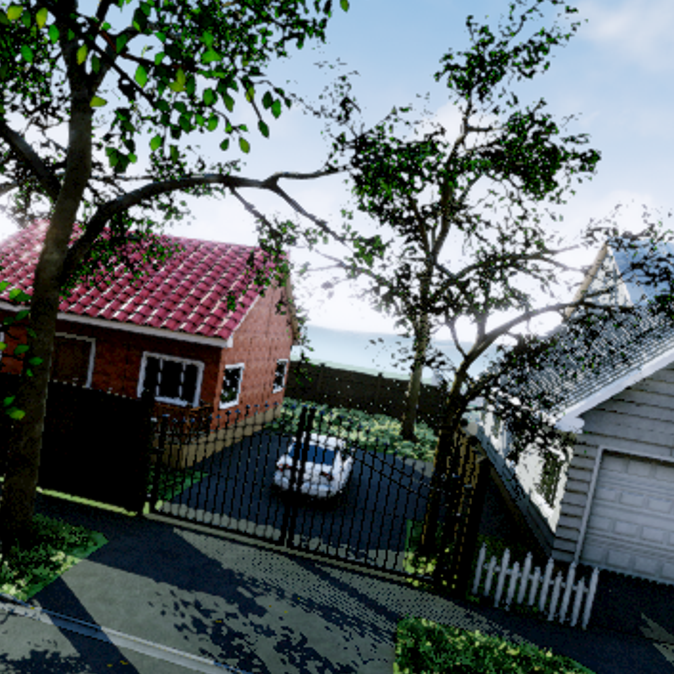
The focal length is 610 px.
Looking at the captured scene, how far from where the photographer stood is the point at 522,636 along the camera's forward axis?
1037 cm

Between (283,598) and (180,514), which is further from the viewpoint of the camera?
(180,514)

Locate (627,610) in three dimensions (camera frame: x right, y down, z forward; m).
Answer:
(5.30, 5.14, 11.84)

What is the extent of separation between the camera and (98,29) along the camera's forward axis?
4.52 metres

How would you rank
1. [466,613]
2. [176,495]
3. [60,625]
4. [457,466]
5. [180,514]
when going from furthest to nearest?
1. [457,466]
2. [176,495]
3. [180,514]
4. [466,613]
5. [60,625]

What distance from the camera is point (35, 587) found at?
8681 mm

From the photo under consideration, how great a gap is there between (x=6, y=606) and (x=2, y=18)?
7519 millimetres

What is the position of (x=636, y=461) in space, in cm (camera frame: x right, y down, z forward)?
(589, 256, 1302)

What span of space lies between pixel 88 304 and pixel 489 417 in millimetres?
17232

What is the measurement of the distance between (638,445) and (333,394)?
23.0 meters

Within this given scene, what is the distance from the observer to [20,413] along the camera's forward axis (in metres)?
4.83

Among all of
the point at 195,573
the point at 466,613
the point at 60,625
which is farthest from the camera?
the point at 466,613

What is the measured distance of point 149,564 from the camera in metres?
10.1

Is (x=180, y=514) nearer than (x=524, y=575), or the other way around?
(x=524, y=575)

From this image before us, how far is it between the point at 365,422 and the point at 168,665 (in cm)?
2298

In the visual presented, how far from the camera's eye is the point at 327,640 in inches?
351

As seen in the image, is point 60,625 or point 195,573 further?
point 195,573

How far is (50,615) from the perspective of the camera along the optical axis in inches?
317

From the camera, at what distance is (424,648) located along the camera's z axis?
9.13 m

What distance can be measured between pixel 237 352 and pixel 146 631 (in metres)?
11.9

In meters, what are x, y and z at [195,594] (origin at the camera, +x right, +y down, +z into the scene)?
(-2.33, 4.21, 9.42)

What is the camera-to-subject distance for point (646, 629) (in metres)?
11.5

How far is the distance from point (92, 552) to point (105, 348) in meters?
9.39
